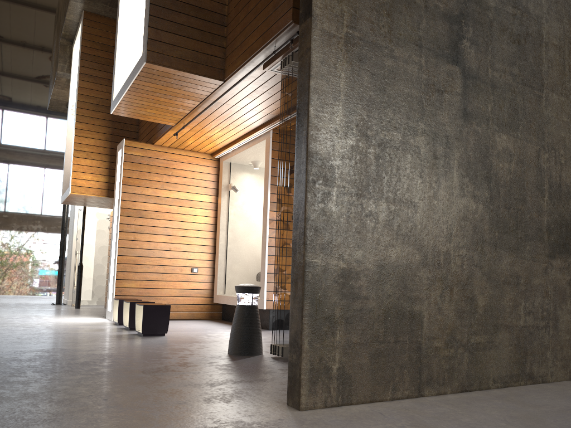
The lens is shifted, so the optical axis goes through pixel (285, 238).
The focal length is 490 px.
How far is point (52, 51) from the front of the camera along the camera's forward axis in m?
12.9

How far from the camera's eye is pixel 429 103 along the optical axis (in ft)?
11.2

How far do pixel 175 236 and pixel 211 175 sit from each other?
1.34m

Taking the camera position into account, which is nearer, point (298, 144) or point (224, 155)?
point (298, 144)

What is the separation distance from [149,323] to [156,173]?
3.43 m

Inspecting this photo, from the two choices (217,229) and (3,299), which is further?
(3,299)

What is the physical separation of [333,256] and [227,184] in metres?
6.42

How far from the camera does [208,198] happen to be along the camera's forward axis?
913 cm

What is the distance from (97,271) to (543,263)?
1068 centimetres

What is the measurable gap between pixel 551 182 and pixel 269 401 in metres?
2.92

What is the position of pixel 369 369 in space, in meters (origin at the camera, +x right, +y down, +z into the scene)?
(0.51, 0.80, 3.03)

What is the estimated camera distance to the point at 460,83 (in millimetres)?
3599

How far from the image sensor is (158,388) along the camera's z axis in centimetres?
324

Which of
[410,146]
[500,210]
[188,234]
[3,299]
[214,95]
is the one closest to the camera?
[410,146]

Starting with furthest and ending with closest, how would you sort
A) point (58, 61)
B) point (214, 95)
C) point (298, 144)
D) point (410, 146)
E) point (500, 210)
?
1. point (58, 61)
2. point (214, 95)
3. point (500, 210)
4. point (410, 146)
5. point (298, 144)

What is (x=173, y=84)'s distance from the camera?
19.6 ft

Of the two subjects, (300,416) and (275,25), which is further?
(275,25)

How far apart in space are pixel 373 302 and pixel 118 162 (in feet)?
22.5

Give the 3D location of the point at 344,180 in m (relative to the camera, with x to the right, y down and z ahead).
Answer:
(0.36, -0.35, 3.02)

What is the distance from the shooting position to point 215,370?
3932mm

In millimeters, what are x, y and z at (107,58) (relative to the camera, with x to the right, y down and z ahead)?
(-3436, -3482, 9555)

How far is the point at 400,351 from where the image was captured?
316 cm

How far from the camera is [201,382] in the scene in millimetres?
3462
